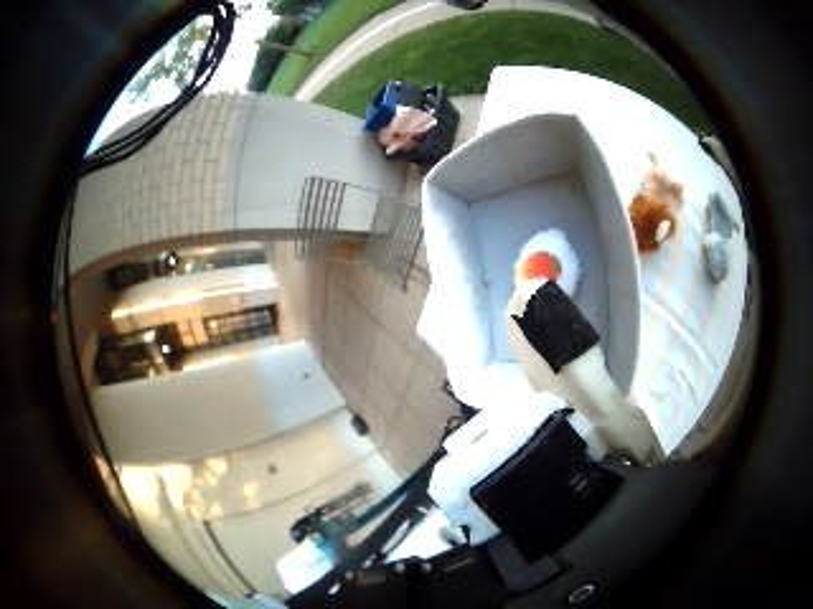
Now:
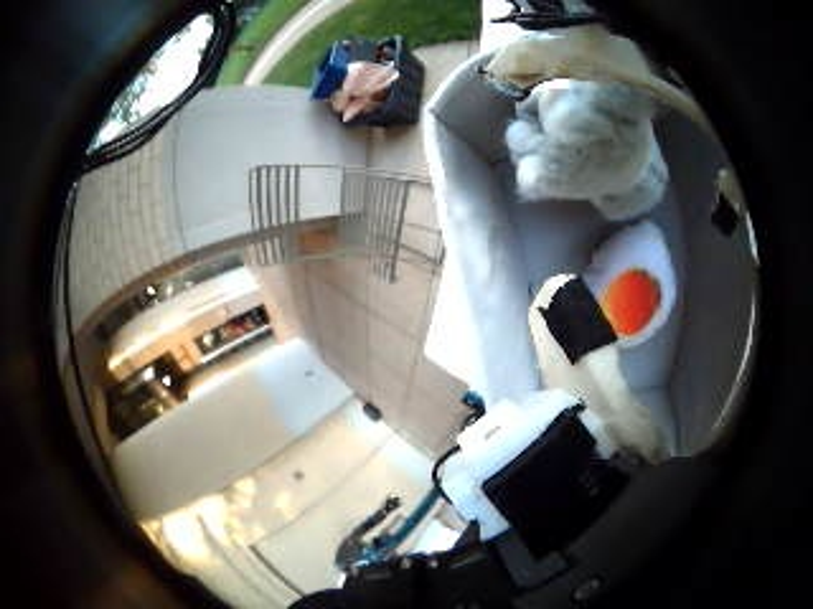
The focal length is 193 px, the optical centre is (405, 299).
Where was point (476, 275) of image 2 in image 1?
[436, 247]
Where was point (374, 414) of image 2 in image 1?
[361, 428]
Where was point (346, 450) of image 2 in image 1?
[325, 457]
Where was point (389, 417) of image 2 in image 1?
[375, 433]
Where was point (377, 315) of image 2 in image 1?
[383, 330]
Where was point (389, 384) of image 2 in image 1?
[382, 399]
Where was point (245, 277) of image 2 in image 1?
[265, 274]
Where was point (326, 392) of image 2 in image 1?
[319, 396]
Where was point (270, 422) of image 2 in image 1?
[257, 412]
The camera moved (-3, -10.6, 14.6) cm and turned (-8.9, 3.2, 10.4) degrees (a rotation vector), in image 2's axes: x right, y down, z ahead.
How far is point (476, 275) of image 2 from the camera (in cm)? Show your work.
Same point in image 1: (436, 247)
Lens distortion: small
Corrected for the turn = (436, 247) rotated by (8.9, -3.2, -10.4) degrees = (413, 210)
Parallax in y = 210 - 275 = -65 px
Pixels from centre = 210 - 299 = -89 px
Depth = (focal length * move down - pixels from centre * move ahead) / parallax = (193 * (-10.6) - (-89) * 14.6) / (-65) = (-2045.8 - (-1299.4)) / (-65) = -746.4 / (-65) = 11.5 cm
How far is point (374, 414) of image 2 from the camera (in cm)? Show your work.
Same point in image 1: (361, 428)
Lens distortion: too large to triangulate
Depth: about 273.4 cm
